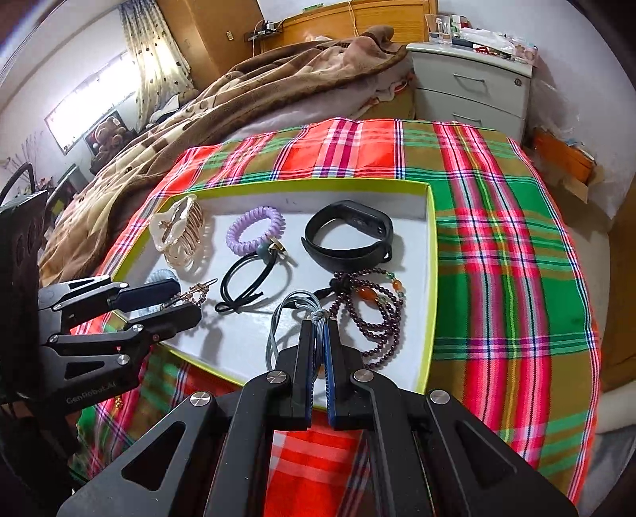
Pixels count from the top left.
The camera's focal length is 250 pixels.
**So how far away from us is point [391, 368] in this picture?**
12.3 cm

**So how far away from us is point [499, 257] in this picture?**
13.9 cm

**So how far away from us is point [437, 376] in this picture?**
11.4 cm

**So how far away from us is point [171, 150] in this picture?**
46.0 cm

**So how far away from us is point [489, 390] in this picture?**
9.9 cm

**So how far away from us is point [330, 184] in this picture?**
18.3 cm

